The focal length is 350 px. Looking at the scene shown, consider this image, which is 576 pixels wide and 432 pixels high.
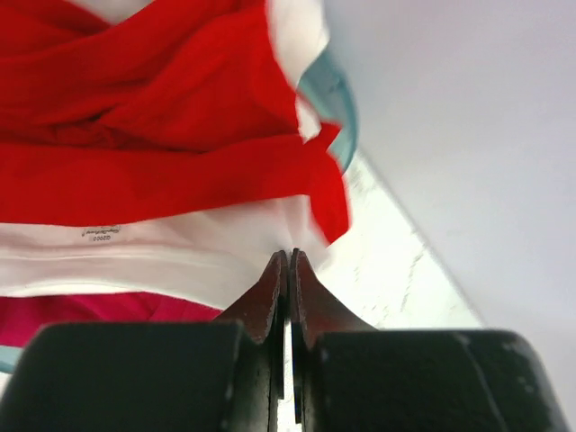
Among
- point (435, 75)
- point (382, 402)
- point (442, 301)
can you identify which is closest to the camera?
point (382, 402)

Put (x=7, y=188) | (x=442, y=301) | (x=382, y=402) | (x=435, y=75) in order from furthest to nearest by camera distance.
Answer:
1. (x=442, y=301)
2. (x=435, y=75)
3. (x=7, y=188)
4. (x=382, y=402)

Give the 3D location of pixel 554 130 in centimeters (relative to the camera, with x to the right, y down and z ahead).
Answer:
(21.5, -7.2, 28.6)

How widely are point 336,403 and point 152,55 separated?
256 millimetres

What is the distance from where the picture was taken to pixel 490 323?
0.571 meters

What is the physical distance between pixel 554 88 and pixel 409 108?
12.7 cm

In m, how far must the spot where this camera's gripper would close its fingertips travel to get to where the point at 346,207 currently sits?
0.203

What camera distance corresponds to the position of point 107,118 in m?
0.228

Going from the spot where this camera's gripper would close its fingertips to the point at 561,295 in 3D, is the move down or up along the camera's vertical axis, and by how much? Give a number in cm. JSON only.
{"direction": "down", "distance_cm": 7.5}

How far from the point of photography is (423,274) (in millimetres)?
520

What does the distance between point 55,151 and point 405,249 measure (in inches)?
16.96

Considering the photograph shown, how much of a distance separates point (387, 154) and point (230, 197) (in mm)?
270

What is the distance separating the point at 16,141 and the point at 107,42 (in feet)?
0.271

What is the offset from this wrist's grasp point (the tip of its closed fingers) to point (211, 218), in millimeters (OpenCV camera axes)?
(-50, -18, 75)

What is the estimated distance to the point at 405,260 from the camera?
503mm

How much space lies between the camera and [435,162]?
39.5 centimetres

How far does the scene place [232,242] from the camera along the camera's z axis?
220mm

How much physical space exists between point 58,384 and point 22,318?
0.242m

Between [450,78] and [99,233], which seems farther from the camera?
[450,78]

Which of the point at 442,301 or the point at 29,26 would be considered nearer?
the point at 29,26

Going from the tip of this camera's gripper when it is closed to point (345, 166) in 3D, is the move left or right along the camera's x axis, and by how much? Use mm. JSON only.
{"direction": "right", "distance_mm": 53}

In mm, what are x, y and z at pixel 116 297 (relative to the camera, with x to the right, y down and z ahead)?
(-116, 52, 229)

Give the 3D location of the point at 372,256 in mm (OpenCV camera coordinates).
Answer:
(106, 53, 473)

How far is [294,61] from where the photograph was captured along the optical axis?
0.329m

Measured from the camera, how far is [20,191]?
20.0 centimetres

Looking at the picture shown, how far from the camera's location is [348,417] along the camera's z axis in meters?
0.029

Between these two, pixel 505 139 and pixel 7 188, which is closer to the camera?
pixel 7 188
